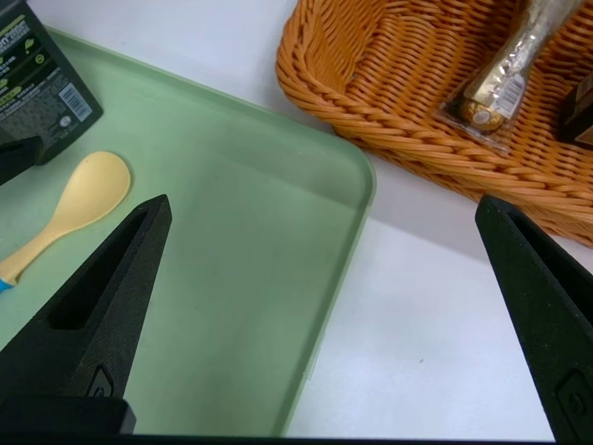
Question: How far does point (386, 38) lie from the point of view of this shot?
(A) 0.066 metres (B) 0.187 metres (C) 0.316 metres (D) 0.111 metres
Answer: (C)

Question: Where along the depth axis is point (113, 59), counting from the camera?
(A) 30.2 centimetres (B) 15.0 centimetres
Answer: (A)

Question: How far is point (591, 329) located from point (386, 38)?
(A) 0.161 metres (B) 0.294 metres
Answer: (B)

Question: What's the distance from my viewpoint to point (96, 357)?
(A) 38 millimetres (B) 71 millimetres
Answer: (B)

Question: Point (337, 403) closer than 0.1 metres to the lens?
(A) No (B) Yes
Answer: (A)

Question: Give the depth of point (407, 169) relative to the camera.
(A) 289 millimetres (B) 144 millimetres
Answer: (A)

